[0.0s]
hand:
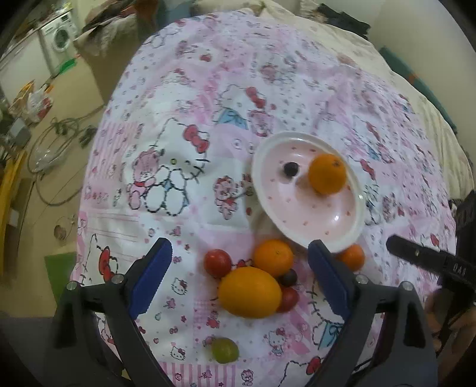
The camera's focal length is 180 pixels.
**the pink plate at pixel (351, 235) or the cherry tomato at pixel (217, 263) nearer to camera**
the cherry tomato

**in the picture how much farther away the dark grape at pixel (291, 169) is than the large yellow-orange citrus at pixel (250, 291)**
113 mm

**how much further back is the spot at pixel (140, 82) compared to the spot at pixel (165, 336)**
129 mm

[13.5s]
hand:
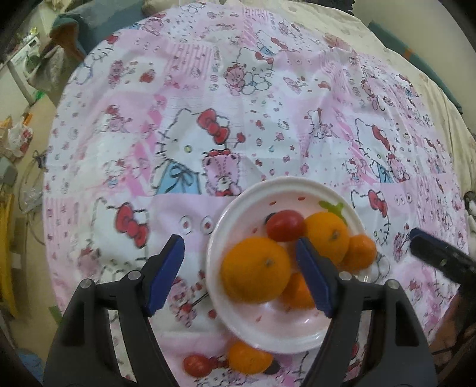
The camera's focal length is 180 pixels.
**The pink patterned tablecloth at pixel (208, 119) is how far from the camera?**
230 mm

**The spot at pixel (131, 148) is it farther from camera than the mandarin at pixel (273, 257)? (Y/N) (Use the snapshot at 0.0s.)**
Y

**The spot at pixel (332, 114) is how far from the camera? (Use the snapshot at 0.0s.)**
355 mm

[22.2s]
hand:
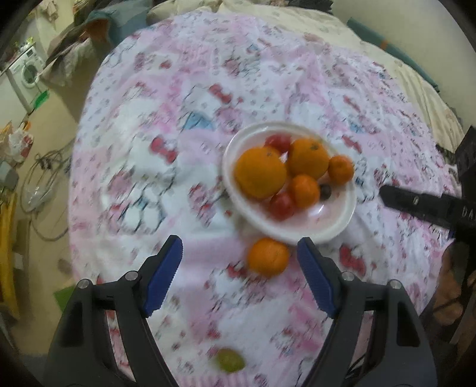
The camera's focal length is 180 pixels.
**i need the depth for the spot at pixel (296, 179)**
221 mm

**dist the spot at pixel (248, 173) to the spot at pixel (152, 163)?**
121 mm

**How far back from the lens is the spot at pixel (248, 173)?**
203 mm

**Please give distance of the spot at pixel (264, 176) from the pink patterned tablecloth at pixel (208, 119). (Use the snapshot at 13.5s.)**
108 mm

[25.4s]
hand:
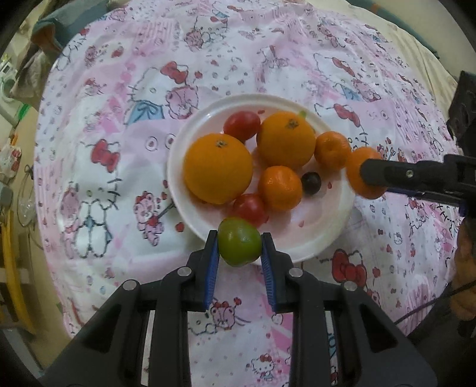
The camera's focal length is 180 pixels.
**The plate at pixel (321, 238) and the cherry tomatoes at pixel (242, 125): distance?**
131 mm

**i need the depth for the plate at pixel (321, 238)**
154 mm

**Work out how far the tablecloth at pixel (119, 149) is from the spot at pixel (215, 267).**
167 mm

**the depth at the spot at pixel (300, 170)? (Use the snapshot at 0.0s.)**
282 mm

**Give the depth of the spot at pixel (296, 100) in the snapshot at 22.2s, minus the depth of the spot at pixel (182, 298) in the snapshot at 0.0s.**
164 mm

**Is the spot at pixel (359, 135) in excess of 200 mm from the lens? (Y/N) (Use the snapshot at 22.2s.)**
Y

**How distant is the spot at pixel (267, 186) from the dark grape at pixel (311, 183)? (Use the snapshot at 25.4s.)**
60 mm

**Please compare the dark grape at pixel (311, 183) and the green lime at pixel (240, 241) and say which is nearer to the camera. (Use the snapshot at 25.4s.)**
the green lime

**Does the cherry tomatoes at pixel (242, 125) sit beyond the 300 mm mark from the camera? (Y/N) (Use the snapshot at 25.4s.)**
N

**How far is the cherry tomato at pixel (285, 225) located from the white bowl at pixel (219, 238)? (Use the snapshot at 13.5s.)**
63 mm

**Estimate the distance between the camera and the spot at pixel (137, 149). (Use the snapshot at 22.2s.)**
214 mm

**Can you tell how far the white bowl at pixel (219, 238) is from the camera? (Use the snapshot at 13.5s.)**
170 mm

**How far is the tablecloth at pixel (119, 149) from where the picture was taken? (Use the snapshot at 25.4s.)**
169 mm

